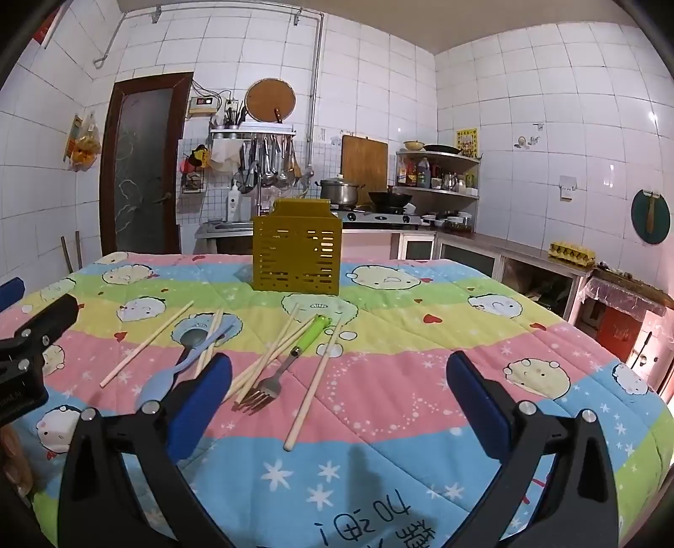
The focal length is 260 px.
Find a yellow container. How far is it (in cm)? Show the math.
Pixel: (298, 240)
Edge pixels: (253, 243), (340, 247)
Size in pixels = sqrt((340 - 253)^2 + (247 - 243)^2) = 87 px
Real size: about 14.9 cm
Depth = focal length * real size / size in pixels = 260 * 14.9 / 87 = 44.5 cm
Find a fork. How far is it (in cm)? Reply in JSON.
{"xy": [268, 389], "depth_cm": 20.7}
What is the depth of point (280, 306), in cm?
37.4
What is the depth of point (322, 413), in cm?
18.5
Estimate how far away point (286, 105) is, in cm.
155.1
